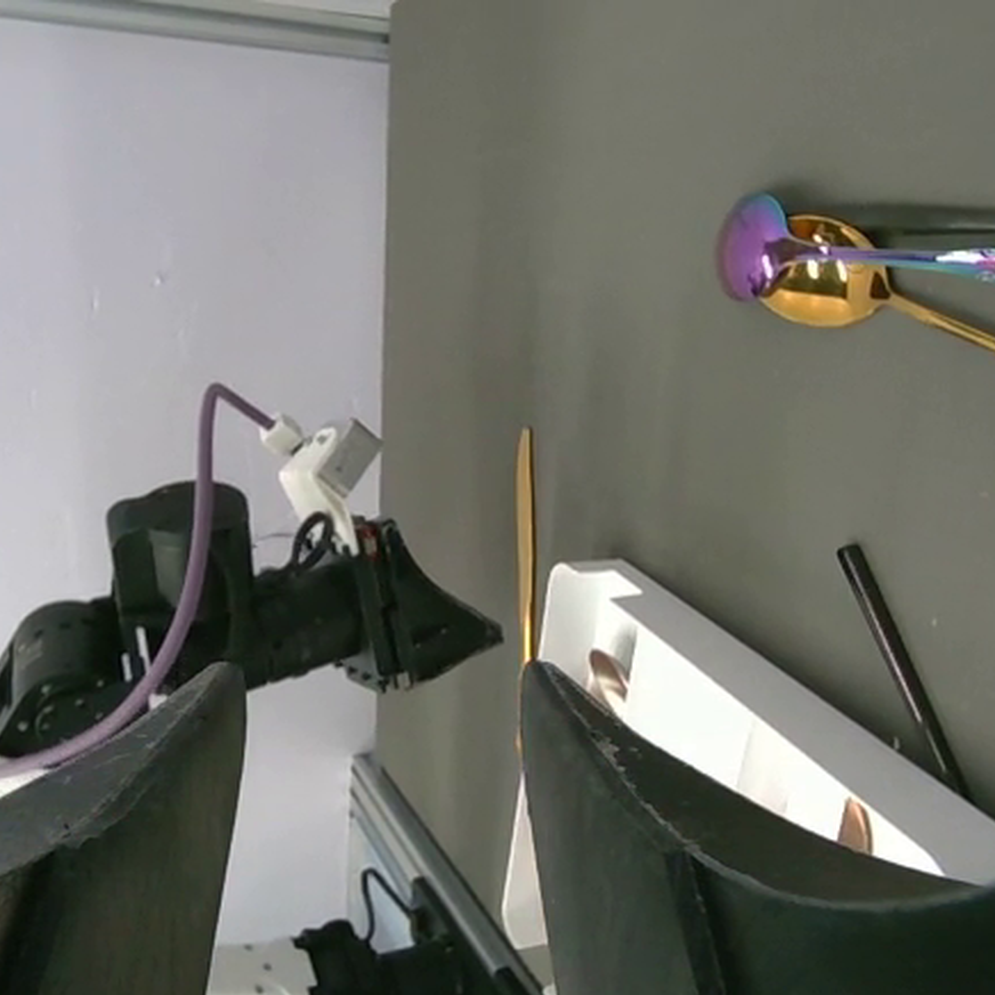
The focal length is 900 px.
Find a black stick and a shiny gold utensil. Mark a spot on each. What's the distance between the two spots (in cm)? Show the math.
Black stick: pixel (852, 560), depth ≈ 34.5 cm
Shiny gold utensil: pixel (818, 295), depth ≈ 34.0 cm
Gap in the image plane ≈ 10.3 cm
Depth gap = 34.5 - 34.0 = 0.5 cm
Distance = √(gap in the image plane² + depth gap²) = √(10.3² + 0.5²) = 10.3 cm
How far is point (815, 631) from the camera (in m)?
0.369
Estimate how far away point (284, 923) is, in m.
1.049
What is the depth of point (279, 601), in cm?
48.9
